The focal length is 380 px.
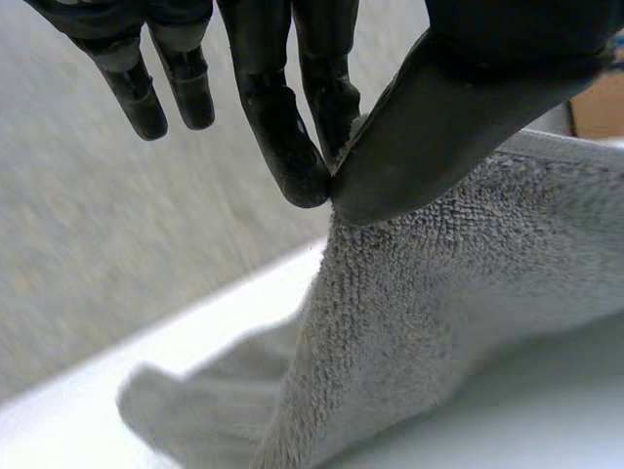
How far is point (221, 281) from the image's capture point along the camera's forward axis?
673 mm

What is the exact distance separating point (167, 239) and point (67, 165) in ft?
0.579

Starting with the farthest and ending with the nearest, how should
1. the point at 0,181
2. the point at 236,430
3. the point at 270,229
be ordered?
the point at 270,229, the point at 0,181, the point at 236,430

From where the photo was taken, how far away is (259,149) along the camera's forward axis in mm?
706

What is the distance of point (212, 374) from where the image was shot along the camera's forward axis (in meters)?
0.430

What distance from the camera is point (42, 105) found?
53.5 cm

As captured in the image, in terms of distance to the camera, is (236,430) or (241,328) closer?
(236,430)

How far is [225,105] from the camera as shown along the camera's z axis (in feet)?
2.207

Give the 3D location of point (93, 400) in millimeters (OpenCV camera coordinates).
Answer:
(-258, 195, 446)

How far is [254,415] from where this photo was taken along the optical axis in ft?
1.147

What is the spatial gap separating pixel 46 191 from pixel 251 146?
1.070 ft

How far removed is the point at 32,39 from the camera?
52.8 cm

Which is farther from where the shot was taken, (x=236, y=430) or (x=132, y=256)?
(x=132, y=256)

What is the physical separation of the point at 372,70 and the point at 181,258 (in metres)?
0.569

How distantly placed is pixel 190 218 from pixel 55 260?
0.667 ft

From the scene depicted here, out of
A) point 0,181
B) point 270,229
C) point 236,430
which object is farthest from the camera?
point 270,229

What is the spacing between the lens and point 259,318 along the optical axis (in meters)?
0.535

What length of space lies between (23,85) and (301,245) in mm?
495

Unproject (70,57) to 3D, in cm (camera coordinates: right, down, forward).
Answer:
(-34.9, -25.7, 55.1)

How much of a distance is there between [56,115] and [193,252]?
28.0 centimetres

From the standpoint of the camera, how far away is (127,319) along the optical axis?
596 mm

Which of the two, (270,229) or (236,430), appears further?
(270,229)

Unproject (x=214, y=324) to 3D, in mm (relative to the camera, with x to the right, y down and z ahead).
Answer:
(-141, 131, 554)
